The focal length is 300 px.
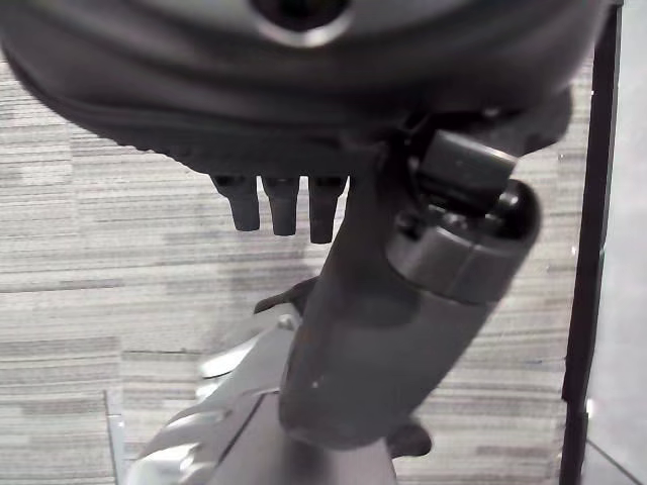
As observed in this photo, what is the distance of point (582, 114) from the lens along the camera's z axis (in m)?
0.658

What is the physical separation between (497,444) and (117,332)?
92.4 centimetres

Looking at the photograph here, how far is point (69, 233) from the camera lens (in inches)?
25.42

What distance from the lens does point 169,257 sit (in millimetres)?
658

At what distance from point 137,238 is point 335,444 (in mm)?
701

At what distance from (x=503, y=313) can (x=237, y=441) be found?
2.422ft

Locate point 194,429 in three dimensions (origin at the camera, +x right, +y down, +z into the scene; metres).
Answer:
(-0.056, 0.079, 0.133)

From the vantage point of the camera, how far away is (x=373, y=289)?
61 mm

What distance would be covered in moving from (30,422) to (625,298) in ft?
4.300

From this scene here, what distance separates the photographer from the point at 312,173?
0.073 metres

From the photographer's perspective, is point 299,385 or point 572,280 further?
point 572,280

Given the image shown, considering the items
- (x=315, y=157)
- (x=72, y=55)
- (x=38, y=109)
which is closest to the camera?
(x=72, y=55)

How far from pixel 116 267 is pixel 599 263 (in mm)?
1056

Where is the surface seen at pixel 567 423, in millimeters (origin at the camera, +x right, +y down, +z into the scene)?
(593, 420, 726)

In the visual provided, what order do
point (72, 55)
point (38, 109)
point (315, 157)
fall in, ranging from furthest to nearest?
point (38, 109), point (315, 157), point (72, 55)

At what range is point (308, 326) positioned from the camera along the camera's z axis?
76mm

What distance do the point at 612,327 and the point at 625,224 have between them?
22.0 centimetres

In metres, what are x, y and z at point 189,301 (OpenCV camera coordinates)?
(-0.294, 0.111, 0.668)

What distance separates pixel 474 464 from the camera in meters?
0.734

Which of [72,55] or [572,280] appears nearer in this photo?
[72,55]

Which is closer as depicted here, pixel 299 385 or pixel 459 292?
pixel 459 292

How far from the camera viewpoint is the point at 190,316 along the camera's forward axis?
26.40 inches

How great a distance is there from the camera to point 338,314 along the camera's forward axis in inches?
2.63
